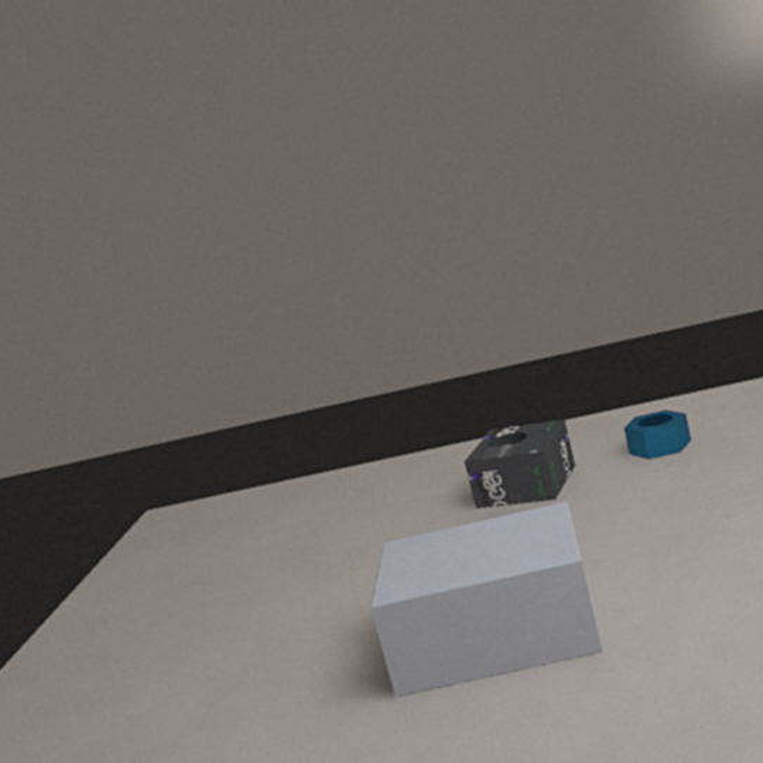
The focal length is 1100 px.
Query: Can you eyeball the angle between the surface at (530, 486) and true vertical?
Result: About 0 degrees.
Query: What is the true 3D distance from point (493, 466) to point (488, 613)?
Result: About 22.3cm.
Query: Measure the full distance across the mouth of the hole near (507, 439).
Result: About 2.8cm.
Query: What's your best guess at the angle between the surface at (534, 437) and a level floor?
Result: About 1 degree.
